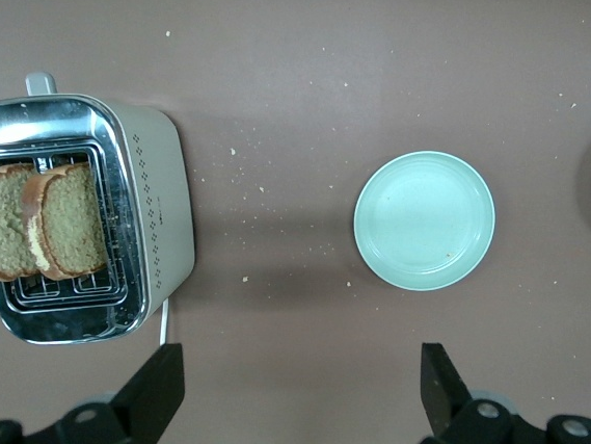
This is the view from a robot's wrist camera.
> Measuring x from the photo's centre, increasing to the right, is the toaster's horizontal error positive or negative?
negative
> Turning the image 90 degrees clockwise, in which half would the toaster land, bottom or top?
top
